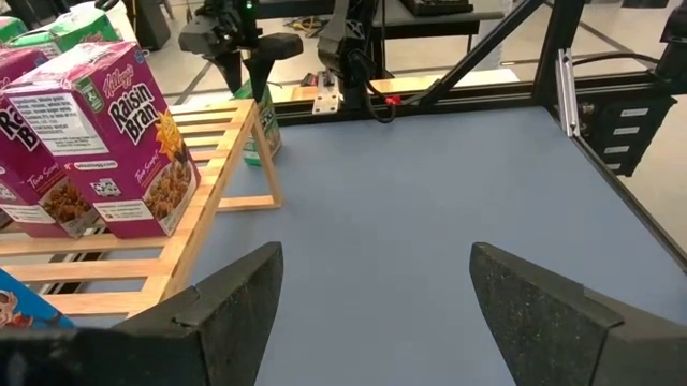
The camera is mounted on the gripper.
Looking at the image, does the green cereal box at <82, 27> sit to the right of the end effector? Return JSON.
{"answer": false}

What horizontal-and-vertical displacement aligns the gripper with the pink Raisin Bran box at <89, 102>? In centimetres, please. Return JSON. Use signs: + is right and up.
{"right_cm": -15.2, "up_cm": 4.0}

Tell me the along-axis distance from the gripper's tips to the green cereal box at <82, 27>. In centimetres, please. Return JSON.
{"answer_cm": 21.4}

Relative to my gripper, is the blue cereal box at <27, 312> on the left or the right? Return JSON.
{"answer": "left"}

